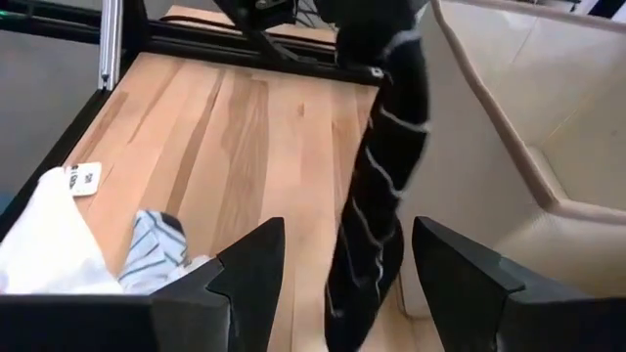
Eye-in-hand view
### whats the distance to the garment at 387,132 from the gripper fingers
Reply in plain English.
Around 44 millimetres, I'd say.

